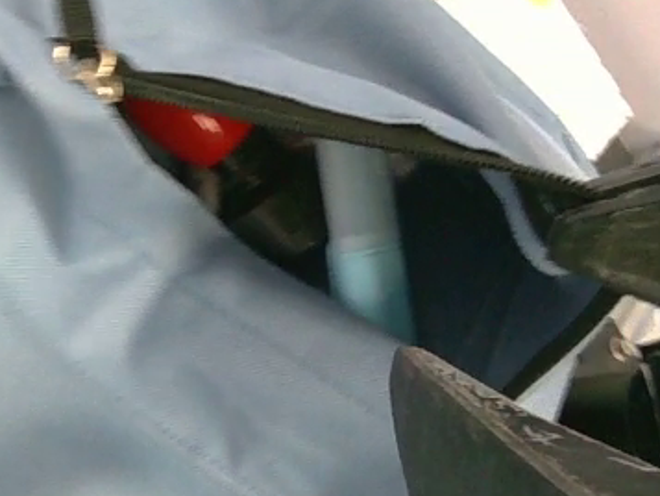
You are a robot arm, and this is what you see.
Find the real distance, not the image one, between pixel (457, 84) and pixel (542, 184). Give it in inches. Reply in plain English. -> The segment joining pixel (457, 84) and pixel (542, 184) has a length of 1.7 inches.
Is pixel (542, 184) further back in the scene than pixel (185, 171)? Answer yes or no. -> No
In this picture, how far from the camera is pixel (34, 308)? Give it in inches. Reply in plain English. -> In camera coordinates, pixel (34, 308) has a depth of 8.4 inches.
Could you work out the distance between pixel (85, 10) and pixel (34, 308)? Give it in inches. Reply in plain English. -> Taking depth into account, pixel (85, 10) and pixel (34, 308) are 3.3 inches apart.
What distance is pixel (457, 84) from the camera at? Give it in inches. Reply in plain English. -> Along the camera's viewing axis, pixel (457, 84) is 8.2 inches out.
